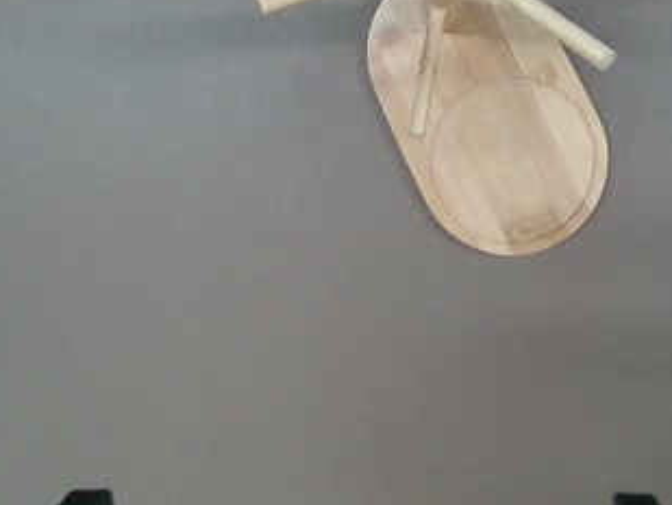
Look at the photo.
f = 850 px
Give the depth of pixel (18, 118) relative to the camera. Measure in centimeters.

Roughly 63.3 cm.

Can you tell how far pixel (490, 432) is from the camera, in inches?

Roughly 25.1 in.

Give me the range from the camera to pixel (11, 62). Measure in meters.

Roughly 0.628 m.

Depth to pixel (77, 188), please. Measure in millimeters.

Roughly 637 mm.

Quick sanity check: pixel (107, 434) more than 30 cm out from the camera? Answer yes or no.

Yes.

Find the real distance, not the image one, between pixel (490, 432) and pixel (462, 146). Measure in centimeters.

Roughly 21.7 cm.

